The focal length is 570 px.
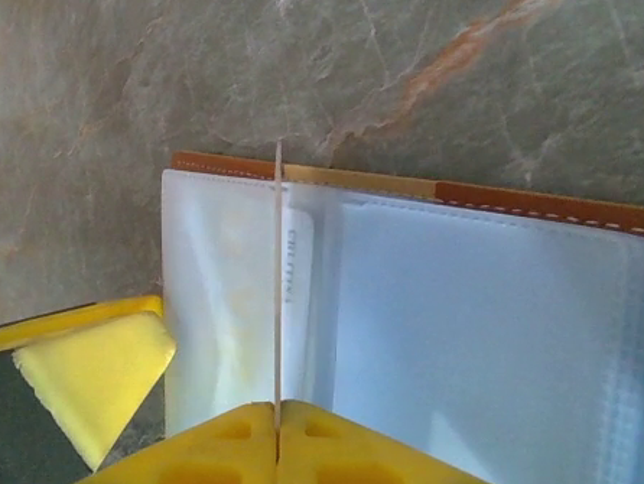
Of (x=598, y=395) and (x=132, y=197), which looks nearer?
(x=598, y=395)

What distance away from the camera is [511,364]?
0.279 ft

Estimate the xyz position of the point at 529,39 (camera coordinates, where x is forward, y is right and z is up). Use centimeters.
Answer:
(9.4, 3.4, 3.4)

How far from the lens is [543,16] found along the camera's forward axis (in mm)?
92

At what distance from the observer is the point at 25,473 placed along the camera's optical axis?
136 mm

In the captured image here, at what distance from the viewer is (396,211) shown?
0.102 metres

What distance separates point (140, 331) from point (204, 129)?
0.064 metres

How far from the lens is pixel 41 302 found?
320 mm

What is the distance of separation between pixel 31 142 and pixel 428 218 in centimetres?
30.0

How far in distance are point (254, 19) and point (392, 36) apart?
0.050m

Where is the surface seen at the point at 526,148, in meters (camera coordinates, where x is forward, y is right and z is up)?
(0.096, 0.034, 0.016)

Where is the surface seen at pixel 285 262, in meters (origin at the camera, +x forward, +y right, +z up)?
(0.118, -0.008, -0.004)

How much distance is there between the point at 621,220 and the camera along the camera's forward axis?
3.37 inches

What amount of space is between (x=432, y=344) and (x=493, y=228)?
0.071ft

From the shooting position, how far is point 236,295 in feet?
0.436

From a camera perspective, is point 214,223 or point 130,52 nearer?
point 214,223

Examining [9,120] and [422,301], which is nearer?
[422,301]

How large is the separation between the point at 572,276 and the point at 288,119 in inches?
3.32

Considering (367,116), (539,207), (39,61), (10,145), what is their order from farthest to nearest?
(10,145) → (39,61) → (367,116) → (539,207)

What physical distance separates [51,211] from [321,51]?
0.736 feet

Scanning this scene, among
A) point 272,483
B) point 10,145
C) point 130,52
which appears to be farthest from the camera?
point 10,145

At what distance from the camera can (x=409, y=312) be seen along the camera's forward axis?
98 mm

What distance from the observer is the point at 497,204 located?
0.327 feet
